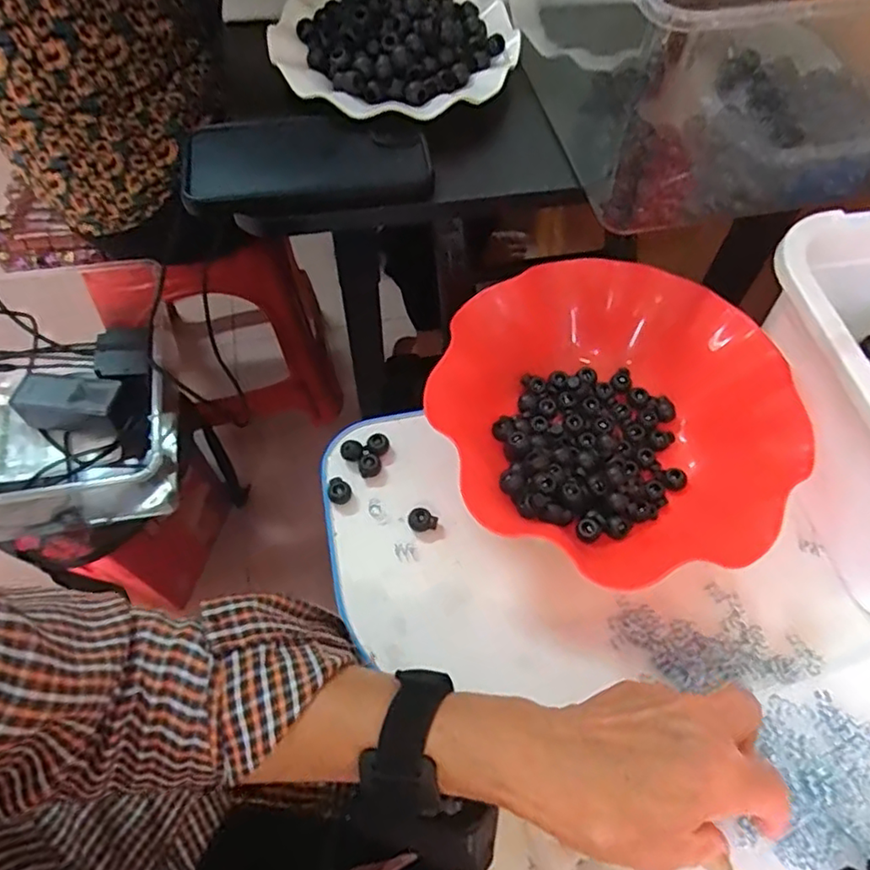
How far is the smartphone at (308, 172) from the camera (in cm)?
42.3
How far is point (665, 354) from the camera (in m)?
0.382
